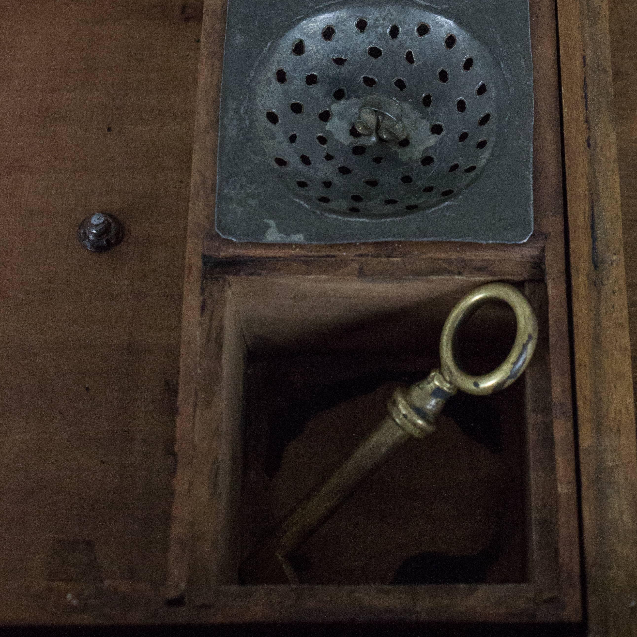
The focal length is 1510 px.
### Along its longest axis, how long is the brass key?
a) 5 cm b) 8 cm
b) 8 cm

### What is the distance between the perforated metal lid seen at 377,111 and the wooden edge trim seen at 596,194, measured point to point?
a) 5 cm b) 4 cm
a) 5 cm

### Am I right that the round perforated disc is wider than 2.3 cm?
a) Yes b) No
a) Yes

